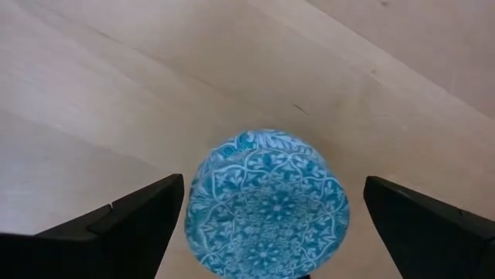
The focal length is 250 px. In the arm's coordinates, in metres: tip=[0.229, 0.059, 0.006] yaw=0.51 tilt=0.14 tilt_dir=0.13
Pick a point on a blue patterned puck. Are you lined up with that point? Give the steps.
Blue patterned puck: pixel (266, 205)
Spot straight below the gripper: (272, 186)
Offset right in the picture ≈ -0.006 m
Offset up in the picture ≈ 0.006 m, ignoring height (the point only appears below the landing spot because of the viewpoint)
Picture right, in the arm's axes = (cos(yaw), sin(yaw)) = (cos(0.51), sin(0.51)) = (0.873, 0.488)
Picture up, in the arm's axes = (-sin(yaw), cos(yaw)) = (-0.488, 0.873)
Move = offset right × picture right + offset up × picture up = -0.006 × (0.873, 0.488) + 0.006 × (-0.488, 0.873) = (-0.008, 0.002) m
Target = tip + move = (0.229, 0.059) + (-0.008, 0.002) = (0.221, 0.061) m
Length of the move = √((-0.008)² + 0.002²) = 0.008 m
Lined up (within 0.02 m)? 0.008 < 0.02, so yes
